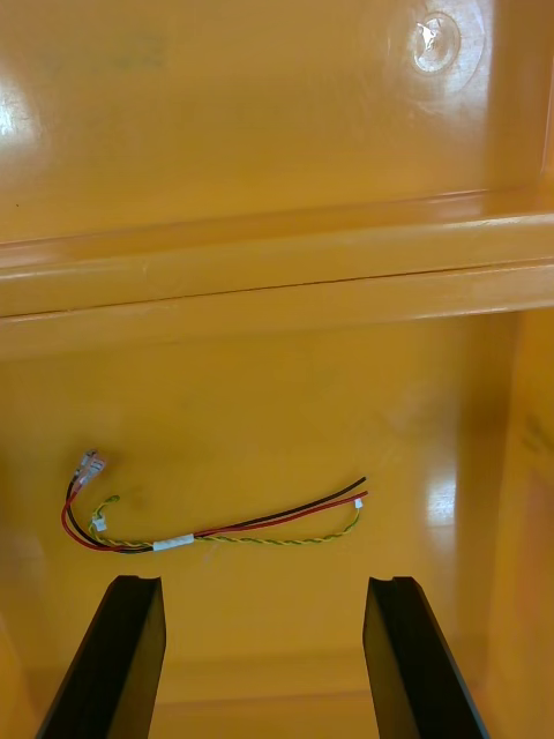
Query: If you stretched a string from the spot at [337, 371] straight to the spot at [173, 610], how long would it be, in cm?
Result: 18.1 cm
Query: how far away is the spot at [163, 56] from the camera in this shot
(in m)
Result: 0.175 m
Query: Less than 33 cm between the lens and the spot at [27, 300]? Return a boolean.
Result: true
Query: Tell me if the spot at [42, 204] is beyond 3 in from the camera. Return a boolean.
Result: true
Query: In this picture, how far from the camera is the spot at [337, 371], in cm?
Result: 22.3 cm
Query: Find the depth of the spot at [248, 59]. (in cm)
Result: 17.5 cm
